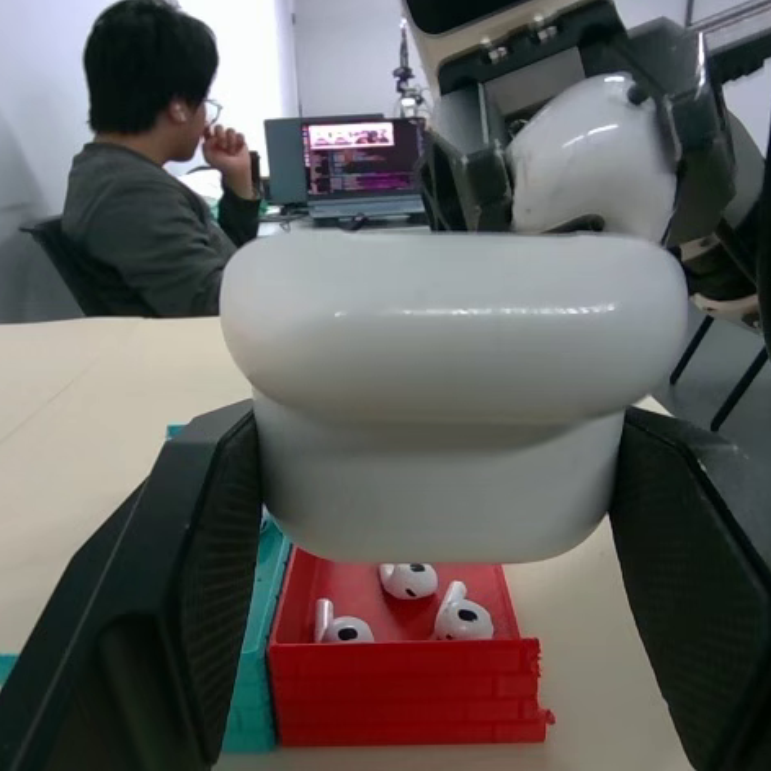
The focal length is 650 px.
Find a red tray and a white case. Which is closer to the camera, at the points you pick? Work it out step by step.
Red tray: at (404, 681), depth ~ 17.9 cm
White case: at (453, 386), depth ~ 7.3 cm
Compare the depths: 7.3 < 17.9
Answer: white case
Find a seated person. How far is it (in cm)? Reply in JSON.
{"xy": [152, 183], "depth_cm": 96.7}
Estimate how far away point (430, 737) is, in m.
0.187
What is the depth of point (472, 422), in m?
0.078
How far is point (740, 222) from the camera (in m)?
0.235
